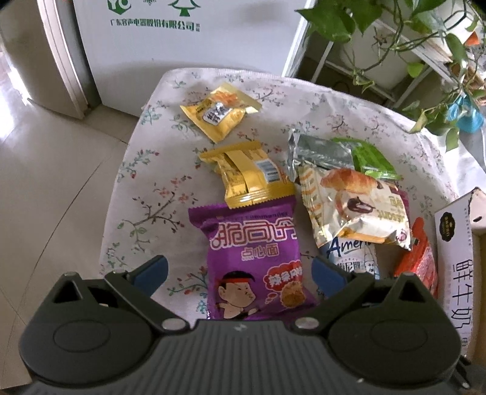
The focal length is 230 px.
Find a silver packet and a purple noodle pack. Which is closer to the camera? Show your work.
Silver packet: pixel (326, 154), depth ≈ 22.1 cm
Purple noodle pack: pixel (254, 254), depth ≈ 15.8 cm
Depths: 15.8 < 22.1
Answer: purple noodle pack
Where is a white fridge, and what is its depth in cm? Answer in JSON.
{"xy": [132, 40], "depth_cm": 32.9}
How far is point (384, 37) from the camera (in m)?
0.207
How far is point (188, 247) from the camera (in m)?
0.187
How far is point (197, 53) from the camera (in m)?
0.327
